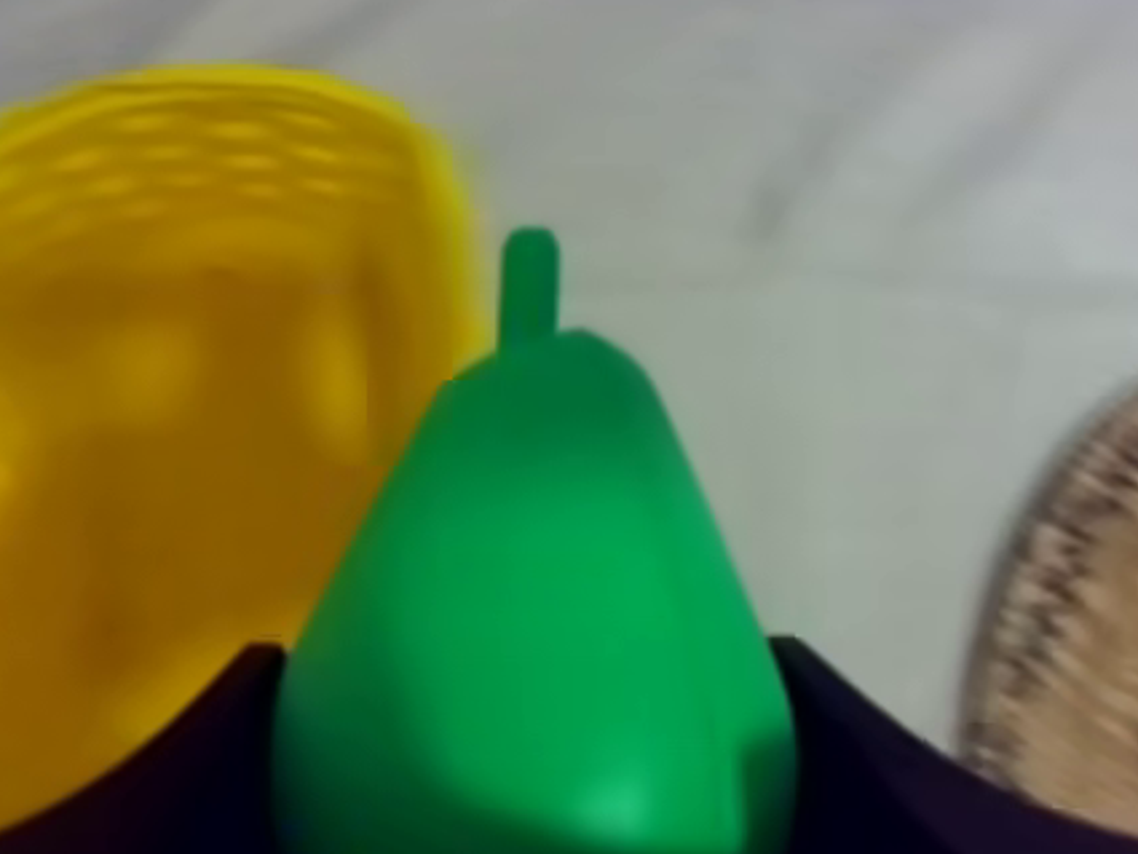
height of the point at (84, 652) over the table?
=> It's 16mm up.
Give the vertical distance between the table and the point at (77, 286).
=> Its height is 17mm.
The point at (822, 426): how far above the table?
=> Its height is 0mm.
